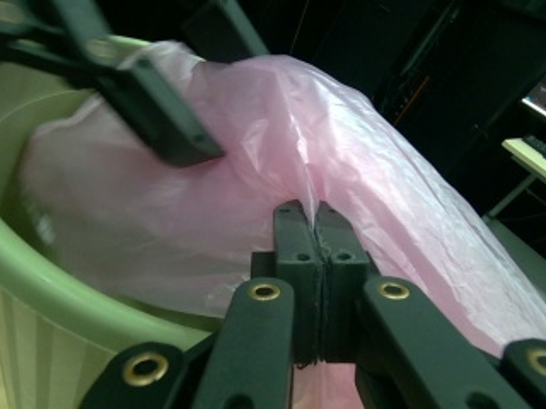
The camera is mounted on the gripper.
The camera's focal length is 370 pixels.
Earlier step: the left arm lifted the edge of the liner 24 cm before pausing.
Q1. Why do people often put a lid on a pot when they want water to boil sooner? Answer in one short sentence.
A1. A lid traps heat and steam, so the water heats up faster.

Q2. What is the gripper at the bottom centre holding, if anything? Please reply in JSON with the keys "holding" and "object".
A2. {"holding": true, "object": "pink plastic bag"}

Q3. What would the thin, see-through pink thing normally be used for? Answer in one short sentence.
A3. It is normally used to line a bin or carry things, such as rubbish.

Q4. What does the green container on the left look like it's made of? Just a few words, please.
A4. Most likely plastic.

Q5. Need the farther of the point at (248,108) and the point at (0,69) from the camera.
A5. The point at (0,69) is further away.

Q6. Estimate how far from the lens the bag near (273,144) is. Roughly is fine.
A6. 5 inches from the camera.

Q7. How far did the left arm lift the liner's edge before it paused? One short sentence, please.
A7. It lifted the liner's edge 24 cm before pausing.

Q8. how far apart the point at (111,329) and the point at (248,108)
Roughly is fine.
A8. I get 3 inches.

